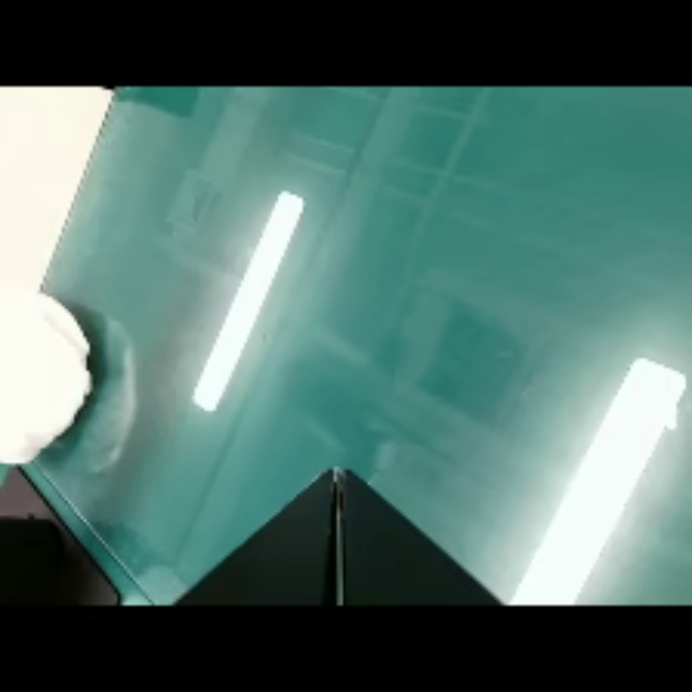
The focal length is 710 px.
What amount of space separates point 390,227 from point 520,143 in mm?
108

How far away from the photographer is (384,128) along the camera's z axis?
55.7cm

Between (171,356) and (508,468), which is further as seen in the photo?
(171,356)

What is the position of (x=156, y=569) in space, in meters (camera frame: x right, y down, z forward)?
(-0.132, 0.170, 0.650)

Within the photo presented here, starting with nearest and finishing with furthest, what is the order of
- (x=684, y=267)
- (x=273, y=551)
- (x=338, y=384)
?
(x=273, y=551) < (x=684, y=267) < (x=338, y=384)

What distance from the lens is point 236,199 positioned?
66.6 cm

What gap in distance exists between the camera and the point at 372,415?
1.696ft

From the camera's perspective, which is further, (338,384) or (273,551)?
(338,384)

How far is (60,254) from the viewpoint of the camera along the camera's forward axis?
0.873m

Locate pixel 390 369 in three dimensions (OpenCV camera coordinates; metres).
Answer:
(0.066, -0.011, 0.512)

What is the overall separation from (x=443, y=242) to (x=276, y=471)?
220mm

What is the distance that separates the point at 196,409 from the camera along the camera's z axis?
651 millimetres

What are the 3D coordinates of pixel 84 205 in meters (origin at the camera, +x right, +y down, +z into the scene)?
(-0.259, -0.216, 0.853)

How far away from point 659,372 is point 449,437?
13.3cm

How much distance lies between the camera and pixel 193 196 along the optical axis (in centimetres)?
71.2

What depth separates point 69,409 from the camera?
76.3 centimetres

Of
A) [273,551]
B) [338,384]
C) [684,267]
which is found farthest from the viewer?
[338,384]

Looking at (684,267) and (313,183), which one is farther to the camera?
(313,183)

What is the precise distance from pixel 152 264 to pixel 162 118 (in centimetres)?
16.8

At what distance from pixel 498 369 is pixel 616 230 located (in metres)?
0.107

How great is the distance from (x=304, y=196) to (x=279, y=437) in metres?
0.207

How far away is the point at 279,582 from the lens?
11.1cm

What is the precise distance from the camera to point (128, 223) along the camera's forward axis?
30.77 inches
